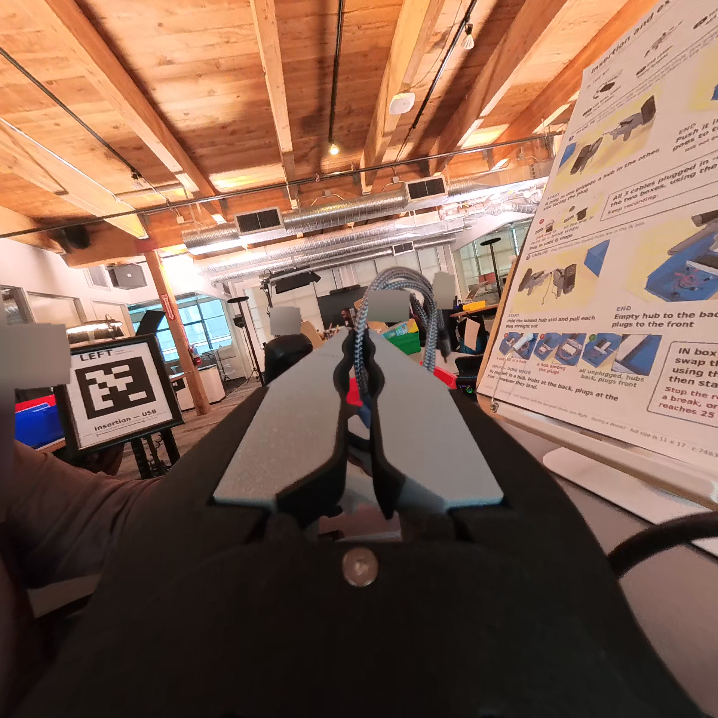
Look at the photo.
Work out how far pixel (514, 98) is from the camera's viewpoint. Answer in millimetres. Pixel (514, 98) sits about 4194 mm away.
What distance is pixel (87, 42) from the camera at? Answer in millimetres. Pixel (87, 42) sits about 2010 mm away.
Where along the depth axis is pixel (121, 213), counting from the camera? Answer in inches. Depth: 153.4 in.
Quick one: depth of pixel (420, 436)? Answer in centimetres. Somewhere near 7.9 cm.
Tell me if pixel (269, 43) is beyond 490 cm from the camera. no
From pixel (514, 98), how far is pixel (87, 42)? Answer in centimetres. Approximately 478.6 cm.
